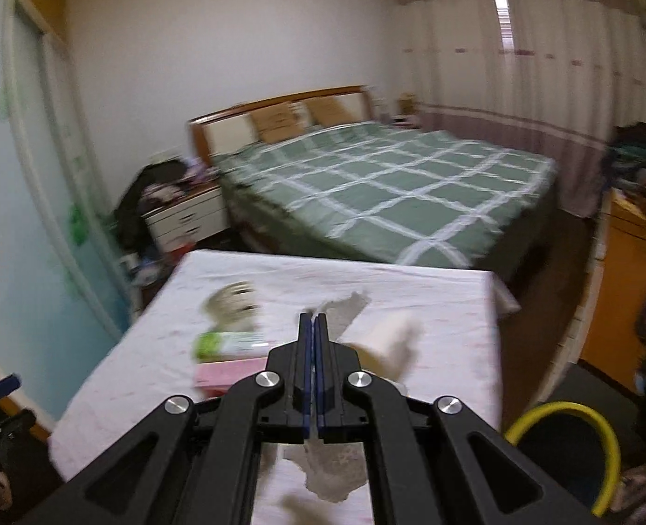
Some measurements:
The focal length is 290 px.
- Need depth of the spot at pixel (x=472, y=289) from the camera. Use a full sentence.
- The distance between the lens and the spot at pixel (x=472, y=289) is 43 cm.
- Order the spot at pixel (x=120, y=57) and the spot at pixel (x=99, y=439) by distance to the camera: which is closest? Use a full sentence.
- Of the spot at pixel (x=120, y=57) and the spot at pixel (x=99, y=439), nearest the camera position is the spot at pixel (x=99, y=439).
- Find the distance between the spot at pixel (x=515, y=47) and the camera. Tell me briefly.
- The depth of the spot at pixel (x=515, y=47) is 168 cm.
- what is distance of the spot at pixel (x=448, y=315) to the camera
Use a full sentence.
- From the viewpoint of this photo, the spot at pixel (x=448, y=315) is 41 cm away.
- Is it the spot at pixel (x=511, y=65) or the spot at pixel (x=533, y=183) that's closer to the camera? Use a full sentence.
- The spot at pixel (x=511, y=65) and the spot at pixel (x=533, y=183) differ in depth, and the closer of them is the spot at pixel (x=533, y=183).
- Find the real distance, not the image one, between the spot at pixel (x=511, y=65) and the spot at pixel (x=99, y=439). Use a full sentence.
- The vector from the spot at pixel (x=511, y=65) to the spot at pixel (x=99, y=439) has a length of 345 cm.
- need distance the spot at pixel (x=533, y=183) to the spot at pixel (x=472, y=289)
Use a full sentence.
- A string stretched from the spot at pixel (x=533, y=183) to the spot at pixel (x=472, y=289) would measure 127 cm.
